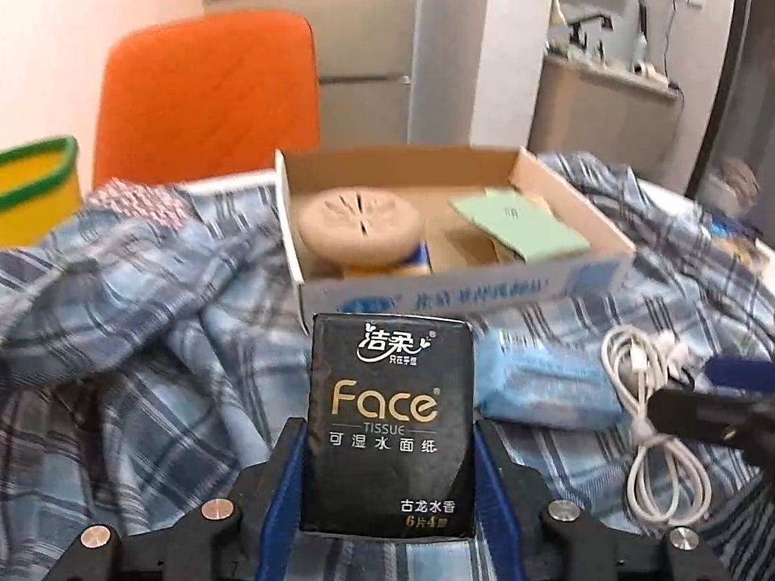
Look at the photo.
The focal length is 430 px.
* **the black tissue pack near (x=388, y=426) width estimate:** 1.7in
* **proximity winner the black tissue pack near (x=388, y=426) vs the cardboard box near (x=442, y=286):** The black tissue pack
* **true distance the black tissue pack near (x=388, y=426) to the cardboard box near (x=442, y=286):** 5.6in
